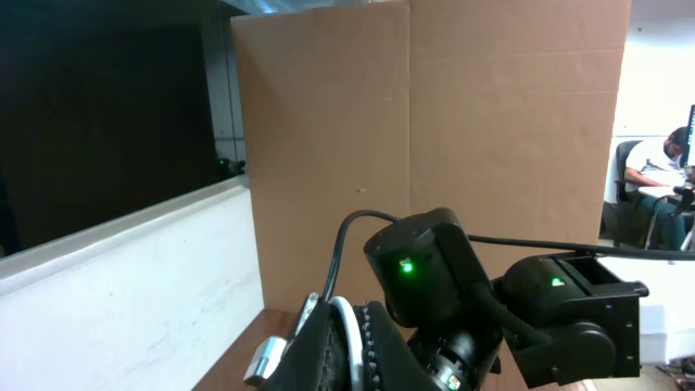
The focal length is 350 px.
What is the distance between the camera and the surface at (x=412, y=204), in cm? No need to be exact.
83 cm
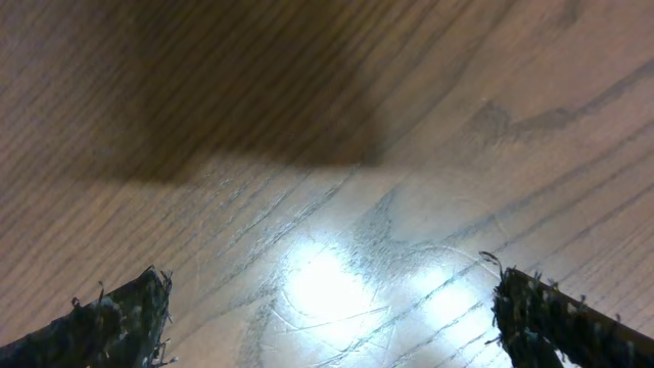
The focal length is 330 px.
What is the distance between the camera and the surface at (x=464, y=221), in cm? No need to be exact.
16 cm
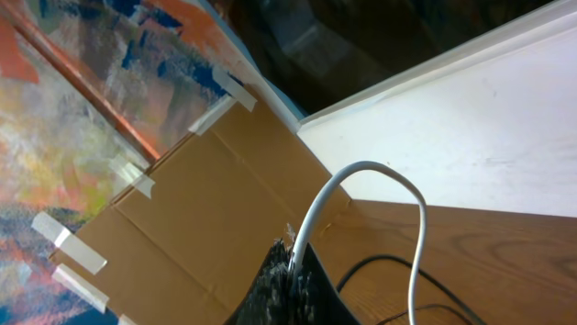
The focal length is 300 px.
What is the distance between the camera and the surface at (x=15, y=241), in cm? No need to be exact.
80 cm
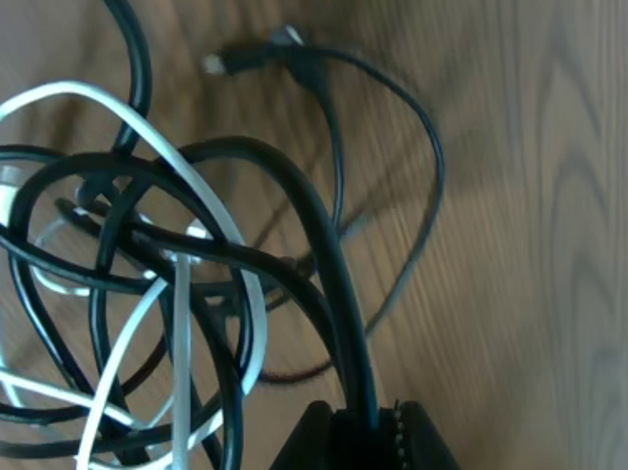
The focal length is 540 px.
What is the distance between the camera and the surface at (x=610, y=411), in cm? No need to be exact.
58 cm
